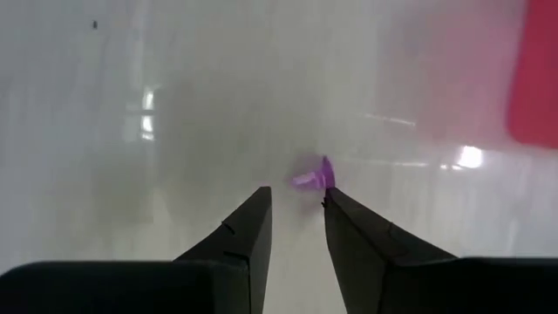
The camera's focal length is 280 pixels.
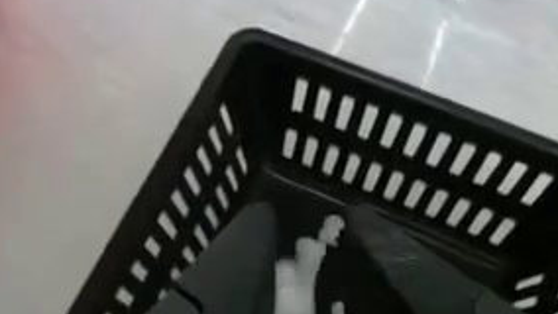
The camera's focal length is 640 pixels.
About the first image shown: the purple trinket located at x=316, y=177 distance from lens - 15 cm
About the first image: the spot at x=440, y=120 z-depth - 16 cm
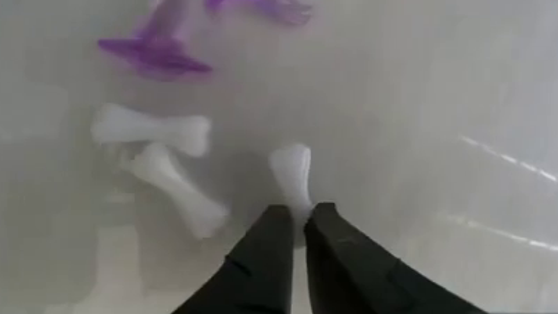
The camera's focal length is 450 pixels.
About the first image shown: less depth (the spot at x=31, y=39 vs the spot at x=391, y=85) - The spot at x=31, y=39
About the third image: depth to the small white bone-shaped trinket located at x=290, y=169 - 10 cm
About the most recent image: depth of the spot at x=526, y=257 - 12 cm
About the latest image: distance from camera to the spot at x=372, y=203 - 11 cm
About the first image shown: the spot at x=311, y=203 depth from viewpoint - 15 cm
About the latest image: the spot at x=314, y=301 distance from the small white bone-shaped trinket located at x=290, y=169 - 3 cm
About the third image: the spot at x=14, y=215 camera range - 10 cm
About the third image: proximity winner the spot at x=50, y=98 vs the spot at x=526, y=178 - The spot at x=50, y=98
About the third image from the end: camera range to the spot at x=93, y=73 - 11 cm
